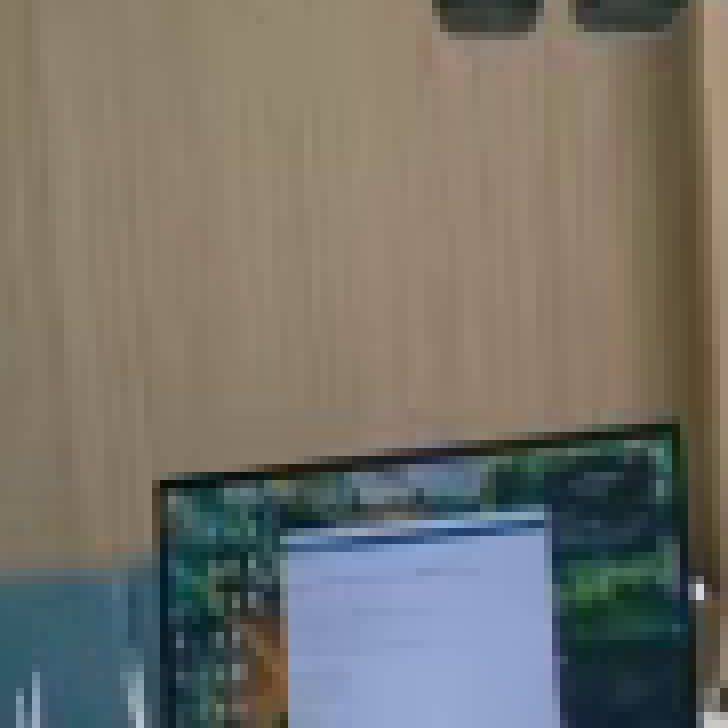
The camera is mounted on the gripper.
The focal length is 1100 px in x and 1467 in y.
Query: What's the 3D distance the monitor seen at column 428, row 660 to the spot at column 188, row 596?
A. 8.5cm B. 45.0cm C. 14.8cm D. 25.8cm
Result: D.
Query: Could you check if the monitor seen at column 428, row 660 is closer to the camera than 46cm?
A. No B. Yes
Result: A.
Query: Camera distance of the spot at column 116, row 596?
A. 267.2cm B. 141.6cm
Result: A.
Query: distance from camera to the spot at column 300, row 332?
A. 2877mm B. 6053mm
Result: A.
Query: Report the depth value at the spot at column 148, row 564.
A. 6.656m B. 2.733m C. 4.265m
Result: B.
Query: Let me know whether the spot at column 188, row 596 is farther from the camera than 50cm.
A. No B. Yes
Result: B.
